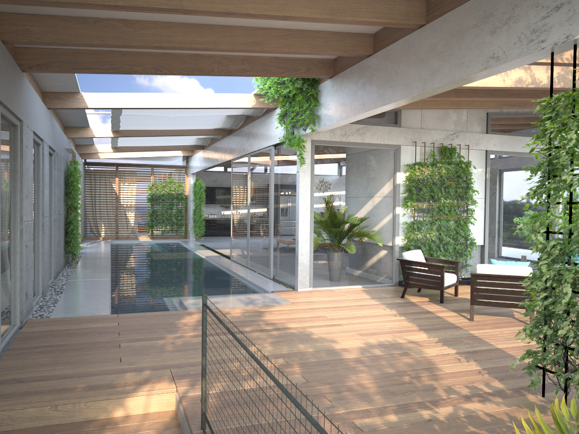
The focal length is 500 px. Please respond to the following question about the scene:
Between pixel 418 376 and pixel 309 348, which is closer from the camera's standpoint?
pixel 418 376

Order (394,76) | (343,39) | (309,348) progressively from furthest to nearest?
(343,39) → (394,76) → (309,348)

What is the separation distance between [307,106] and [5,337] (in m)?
5.12

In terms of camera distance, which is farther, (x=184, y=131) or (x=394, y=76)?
(x=184, y=131)

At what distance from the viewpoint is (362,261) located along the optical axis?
9.24m

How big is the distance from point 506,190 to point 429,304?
13.0 ft

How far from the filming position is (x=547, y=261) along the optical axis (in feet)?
12.3

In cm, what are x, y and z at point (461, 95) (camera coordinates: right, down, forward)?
(280, -197, 815)

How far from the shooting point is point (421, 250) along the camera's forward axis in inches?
367

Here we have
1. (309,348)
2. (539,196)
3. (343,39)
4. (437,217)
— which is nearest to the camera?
(539,196)

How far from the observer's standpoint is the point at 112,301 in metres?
8.07

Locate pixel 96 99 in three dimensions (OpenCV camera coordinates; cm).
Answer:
(-338, -206, 878)

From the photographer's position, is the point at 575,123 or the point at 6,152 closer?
the point at 575,123

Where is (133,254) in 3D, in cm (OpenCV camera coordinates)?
(-483, 114, 1549)

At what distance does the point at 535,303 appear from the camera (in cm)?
385

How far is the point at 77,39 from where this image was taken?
5.17 meters

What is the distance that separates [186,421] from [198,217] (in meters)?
16.1

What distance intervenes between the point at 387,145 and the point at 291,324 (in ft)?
14.4

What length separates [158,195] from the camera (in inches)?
822

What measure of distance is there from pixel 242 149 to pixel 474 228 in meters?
5.80

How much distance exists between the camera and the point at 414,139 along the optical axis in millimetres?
9476

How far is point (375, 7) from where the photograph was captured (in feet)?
16.6

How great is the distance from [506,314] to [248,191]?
6657 millimetres
